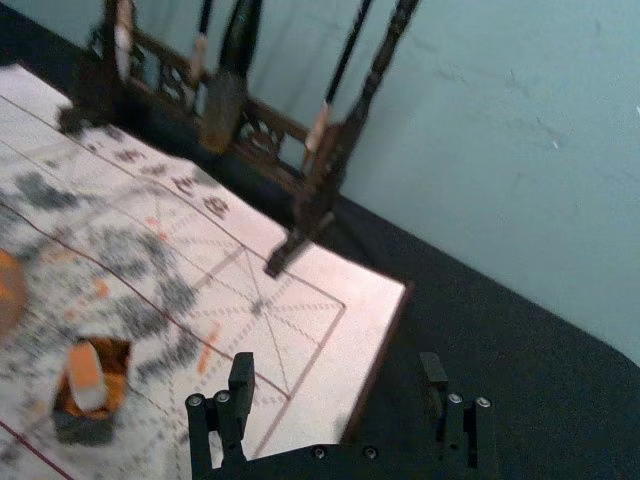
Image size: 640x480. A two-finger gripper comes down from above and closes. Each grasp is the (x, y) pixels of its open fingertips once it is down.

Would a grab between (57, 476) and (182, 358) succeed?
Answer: No

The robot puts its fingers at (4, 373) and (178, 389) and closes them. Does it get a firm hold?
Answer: Yes

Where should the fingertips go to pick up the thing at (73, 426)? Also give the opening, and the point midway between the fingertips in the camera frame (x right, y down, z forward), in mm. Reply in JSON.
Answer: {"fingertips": [[36, 374], [152, 386]], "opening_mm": 51, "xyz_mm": [-105, 67, 186]}

